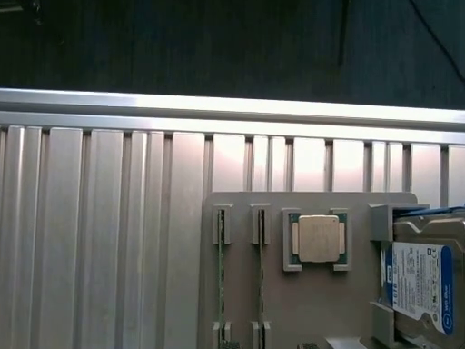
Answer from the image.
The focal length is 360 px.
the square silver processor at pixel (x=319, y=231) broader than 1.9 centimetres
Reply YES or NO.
YES
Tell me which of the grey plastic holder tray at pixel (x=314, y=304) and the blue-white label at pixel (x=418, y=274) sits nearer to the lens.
The blue-white label
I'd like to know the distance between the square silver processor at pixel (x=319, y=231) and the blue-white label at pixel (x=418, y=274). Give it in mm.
94 millimetres
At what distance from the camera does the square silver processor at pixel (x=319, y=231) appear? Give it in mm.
332 millimetres
